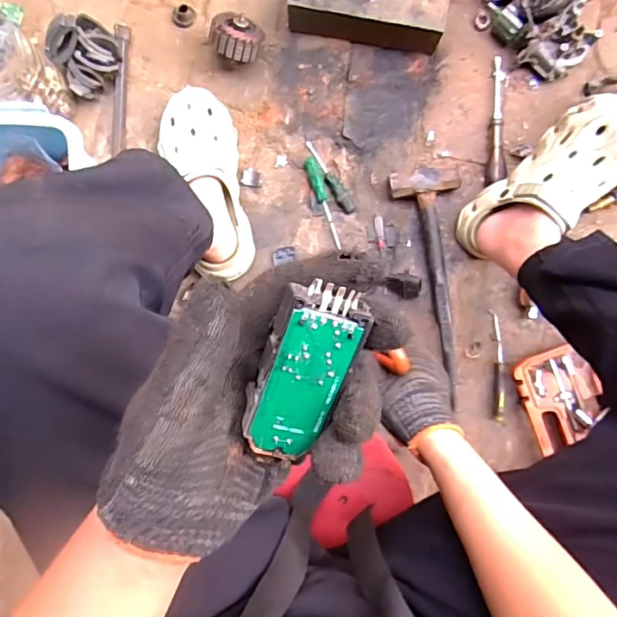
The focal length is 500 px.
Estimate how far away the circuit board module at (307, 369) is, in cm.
20.6
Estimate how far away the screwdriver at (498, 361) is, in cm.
74.0
